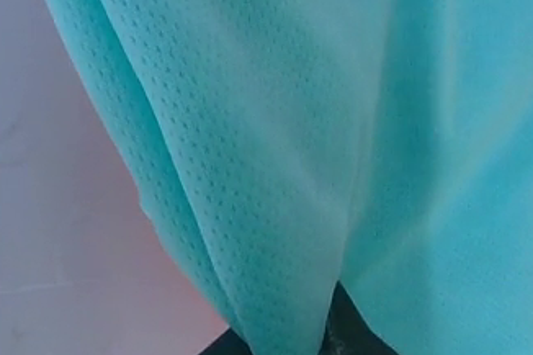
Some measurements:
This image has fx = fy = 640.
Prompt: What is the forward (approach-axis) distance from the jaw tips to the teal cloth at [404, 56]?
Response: 0.029 metres.

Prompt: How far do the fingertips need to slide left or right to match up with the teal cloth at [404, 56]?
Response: 0.022 metres right.

